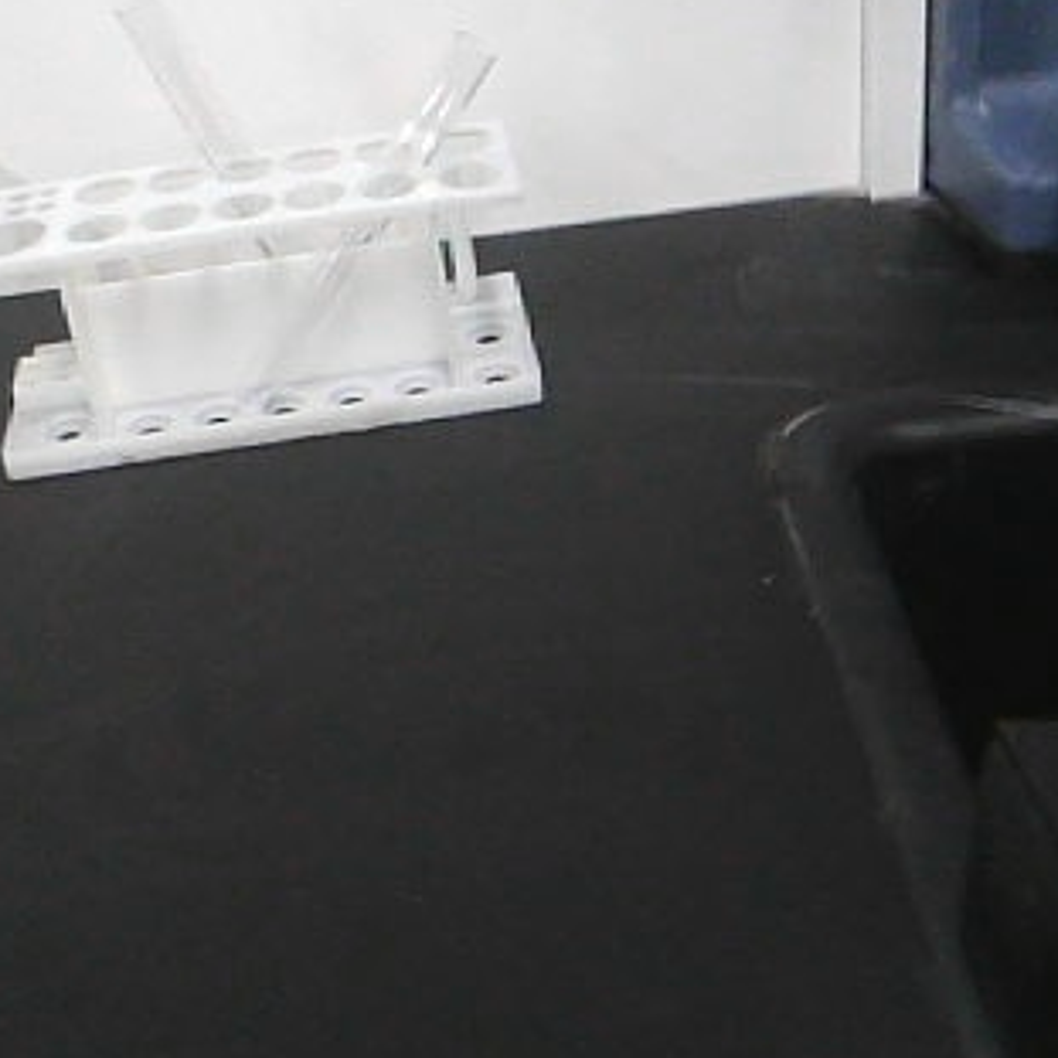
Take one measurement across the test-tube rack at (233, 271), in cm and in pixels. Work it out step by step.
Real size ≈ 11.1 cm
Endpoints: (219, 168), (258, 444)
Size in pixels = √((258 − 219)² + (444 − 168)²) = 279 px
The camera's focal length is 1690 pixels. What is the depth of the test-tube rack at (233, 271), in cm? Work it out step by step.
Depth = focal length × real size ÷ size in pixels = 1690 × 11.1 ÷ 279 = 67.2 cm
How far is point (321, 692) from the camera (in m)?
0.545
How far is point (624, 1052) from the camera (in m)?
0.417
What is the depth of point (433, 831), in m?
0.488
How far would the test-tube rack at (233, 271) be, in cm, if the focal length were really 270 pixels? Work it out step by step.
Depth = focal length × real size ÷ size in pixels = 270 × 11.1 ÷ 279 = 10.7 cm
